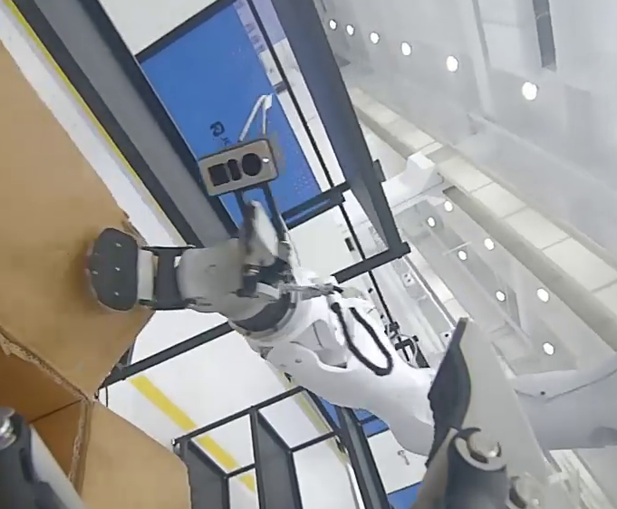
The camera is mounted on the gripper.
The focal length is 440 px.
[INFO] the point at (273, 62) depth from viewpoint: 2.77 m
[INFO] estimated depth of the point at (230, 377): 2.65 m
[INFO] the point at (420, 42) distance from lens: 5.97 m
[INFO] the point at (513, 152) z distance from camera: 5.74 m
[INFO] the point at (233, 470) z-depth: 1.99 m
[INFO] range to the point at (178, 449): 1.65 m
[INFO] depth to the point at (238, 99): 2.78 m
